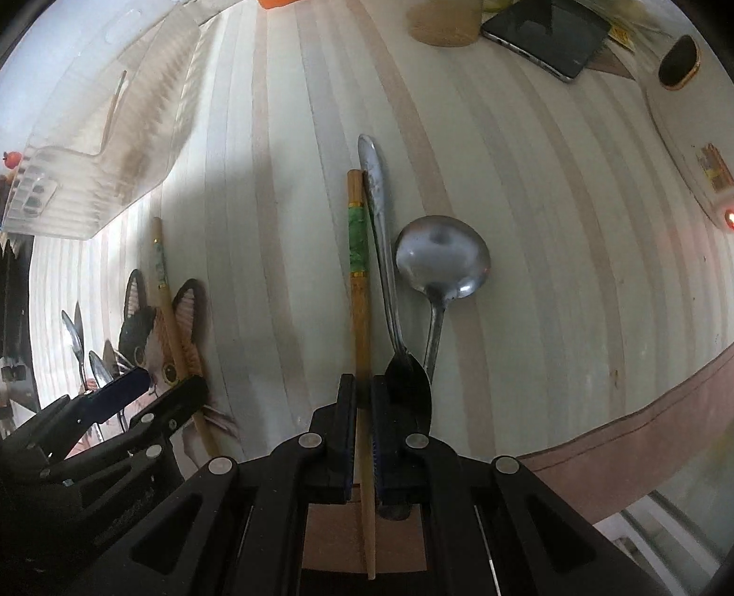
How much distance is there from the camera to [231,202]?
15.2cm

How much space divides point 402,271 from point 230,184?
11.6 cm

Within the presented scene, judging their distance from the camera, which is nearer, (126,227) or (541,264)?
(541,264)

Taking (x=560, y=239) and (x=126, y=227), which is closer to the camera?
(x=560, y=239)

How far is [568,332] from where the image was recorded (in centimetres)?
12.3

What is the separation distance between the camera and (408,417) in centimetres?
9.2

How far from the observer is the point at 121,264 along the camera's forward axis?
0.170 m

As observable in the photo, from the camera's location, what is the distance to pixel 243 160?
151 mm

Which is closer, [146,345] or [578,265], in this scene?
[578,265]

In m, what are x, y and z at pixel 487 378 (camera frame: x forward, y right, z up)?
(0.129, 0.059, -0.038)

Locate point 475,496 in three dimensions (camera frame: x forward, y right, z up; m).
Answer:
(0.060, 0.029, -0.052)

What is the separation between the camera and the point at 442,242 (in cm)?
12.0

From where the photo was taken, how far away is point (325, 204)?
14.3cm

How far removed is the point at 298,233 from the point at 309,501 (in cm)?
12.2

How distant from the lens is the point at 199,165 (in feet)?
0.519

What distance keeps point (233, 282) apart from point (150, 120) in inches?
7.73

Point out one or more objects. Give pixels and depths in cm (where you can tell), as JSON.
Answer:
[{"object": "cork-based cup", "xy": [443, 22]}, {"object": "round spoon", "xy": [441, 257], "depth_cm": 12.0}, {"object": "red light", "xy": [733, 220]}, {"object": "phone", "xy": [549, 32]}, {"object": "steel spoon handle", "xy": [382, 216], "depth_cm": 13.1}, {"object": "green band", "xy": [358, 240]}]

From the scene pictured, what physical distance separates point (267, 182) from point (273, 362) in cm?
10.0
